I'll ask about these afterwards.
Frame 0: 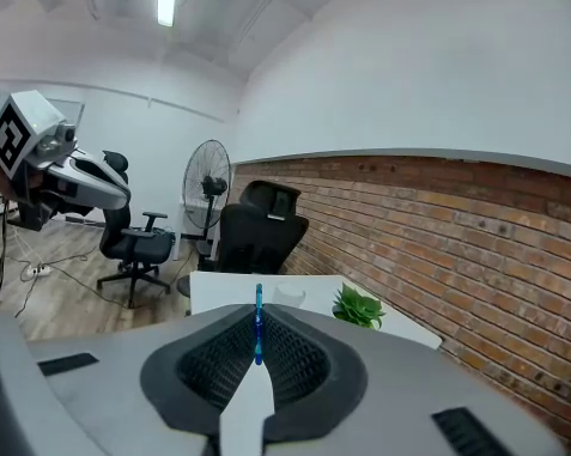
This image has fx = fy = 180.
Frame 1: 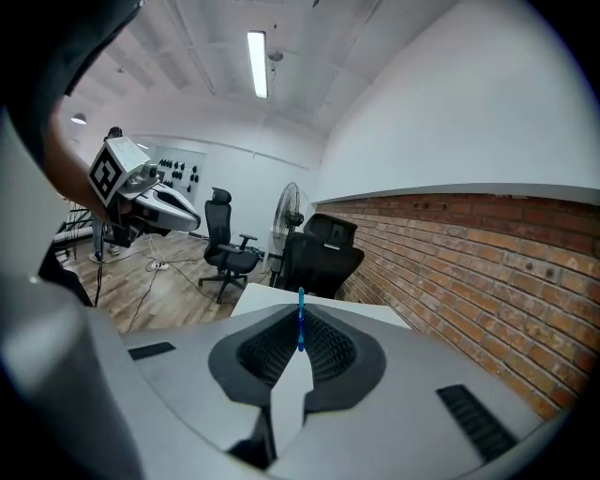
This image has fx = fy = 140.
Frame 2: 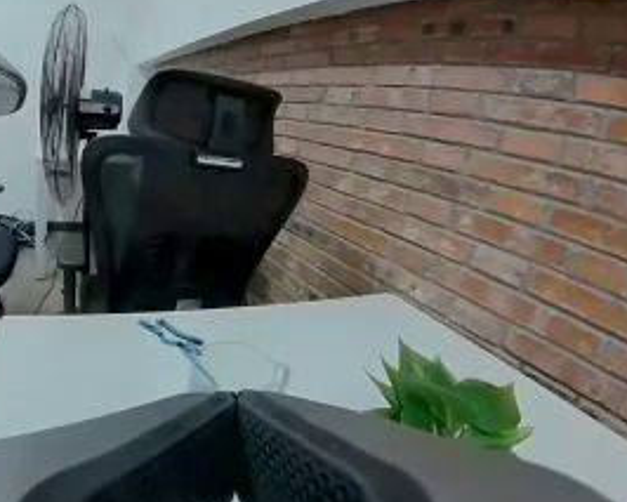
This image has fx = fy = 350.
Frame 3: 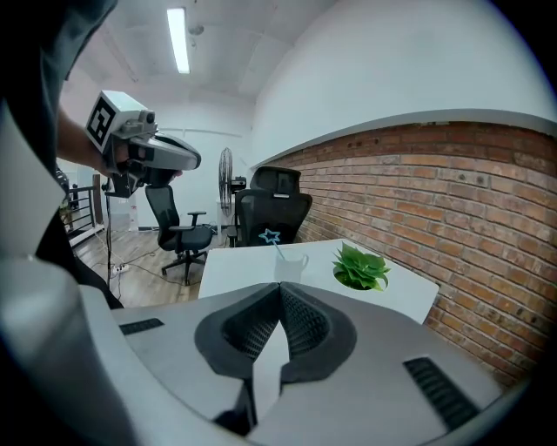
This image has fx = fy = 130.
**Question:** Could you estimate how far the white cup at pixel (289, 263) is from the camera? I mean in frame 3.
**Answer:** 36.3 cm

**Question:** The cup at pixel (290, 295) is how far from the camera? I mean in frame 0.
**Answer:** 49.7 cm

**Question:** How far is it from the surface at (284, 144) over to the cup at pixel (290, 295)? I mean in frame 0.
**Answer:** 130.0 cm

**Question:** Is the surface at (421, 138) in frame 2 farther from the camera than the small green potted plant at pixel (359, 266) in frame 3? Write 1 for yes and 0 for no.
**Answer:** 1

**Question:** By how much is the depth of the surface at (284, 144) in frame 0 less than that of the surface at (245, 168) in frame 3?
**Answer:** 122.3 cm

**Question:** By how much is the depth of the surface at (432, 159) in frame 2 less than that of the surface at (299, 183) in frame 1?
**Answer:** 206.1 cm

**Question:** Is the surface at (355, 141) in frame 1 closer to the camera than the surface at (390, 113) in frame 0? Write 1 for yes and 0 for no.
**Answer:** 0

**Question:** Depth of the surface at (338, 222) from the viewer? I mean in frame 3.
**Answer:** 88.2 cm

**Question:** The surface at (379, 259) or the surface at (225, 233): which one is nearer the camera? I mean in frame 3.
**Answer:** the surface at (379, 259)

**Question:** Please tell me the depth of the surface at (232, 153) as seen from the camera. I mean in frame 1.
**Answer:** 252.3 cm

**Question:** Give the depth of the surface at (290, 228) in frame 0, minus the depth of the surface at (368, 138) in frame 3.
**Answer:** 39.9 cm

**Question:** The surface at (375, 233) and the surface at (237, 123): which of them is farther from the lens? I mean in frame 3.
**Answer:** the surface at (237, 123)

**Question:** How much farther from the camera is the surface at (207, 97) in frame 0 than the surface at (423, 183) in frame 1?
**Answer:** 175.9 cm

